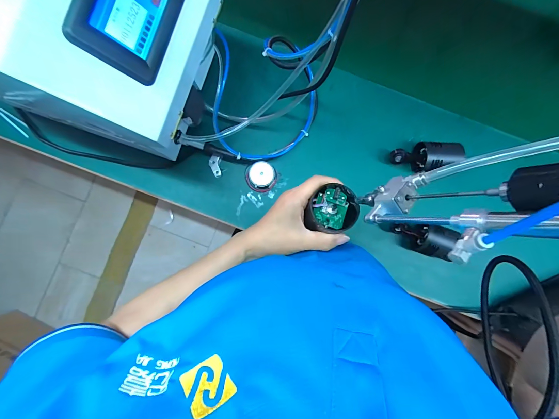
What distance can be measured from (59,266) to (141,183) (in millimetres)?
1071

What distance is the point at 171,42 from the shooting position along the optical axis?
286 millimetres

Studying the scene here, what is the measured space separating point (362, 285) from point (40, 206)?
1483 millimetres

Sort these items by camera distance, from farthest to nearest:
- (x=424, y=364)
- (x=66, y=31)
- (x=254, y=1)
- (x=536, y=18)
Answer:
1. (x=536, y=18)
2. (x=254, y=1)
3. (x=66, y=31)
4. (x=424, y=364)

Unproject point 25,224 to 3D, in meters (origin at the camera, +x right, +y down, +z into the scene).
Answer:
(-1.137, 0.066, 1.190)

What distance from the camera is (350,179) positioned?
0.517 meters

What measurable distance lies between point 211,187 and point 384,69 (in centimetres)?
55.8

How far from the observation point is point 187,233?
48.58 inches

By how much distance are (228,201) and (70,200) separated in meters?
1.107

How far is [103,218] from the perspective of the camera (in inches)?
49.03

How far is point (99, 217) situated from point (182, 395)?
53.32 inches

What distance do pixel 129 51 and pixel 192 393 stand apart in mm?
294

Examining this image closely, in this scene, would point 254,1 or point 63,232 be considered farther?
point 63,232

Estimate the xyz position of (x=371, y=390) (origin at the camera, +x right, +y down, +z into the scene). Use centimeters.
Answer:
(4.9, 9.6, 14.1)

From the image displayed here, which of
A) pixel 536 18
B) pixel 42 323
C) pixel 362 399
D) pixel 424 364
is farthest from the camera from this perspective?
pixel 42 323

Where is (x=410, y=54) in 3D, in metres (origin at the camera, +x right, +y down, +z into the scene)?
(0.333, -0.395, 0.677)

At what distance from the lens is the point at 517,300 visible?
1.481 ft

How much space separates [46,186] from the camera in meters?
1.179

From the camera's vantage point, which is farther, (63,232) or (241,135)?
(63,232)

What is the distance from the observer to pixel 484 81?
64.0 cm

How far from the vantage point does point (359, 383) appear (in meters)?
0.144

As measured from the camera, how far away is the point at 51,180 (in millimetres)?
1171

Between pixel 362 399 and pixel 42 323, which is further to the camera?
pixel 42 323
